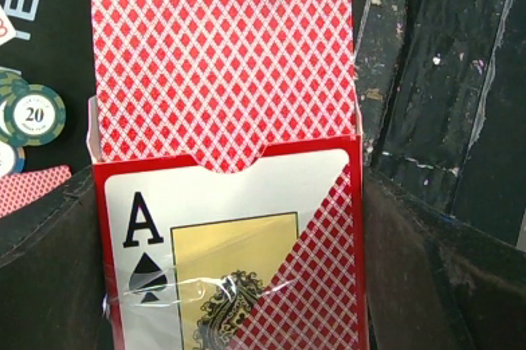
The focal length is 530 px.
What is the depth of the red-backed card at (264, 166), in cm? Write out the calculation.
True span ≈ 6.4 cm
Edge pixels: (95, 174), (359, 162)
Apparent span = √((359 - 95)² + (174 - 162)²) = 264 px
Distance = focal length × true span / apparent span = 530 × 6.4 / 264 = 12.8 cm
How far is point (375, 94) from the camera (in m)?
0.392
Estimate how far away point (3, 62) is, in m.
0.362
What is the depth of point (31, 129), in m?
0.341
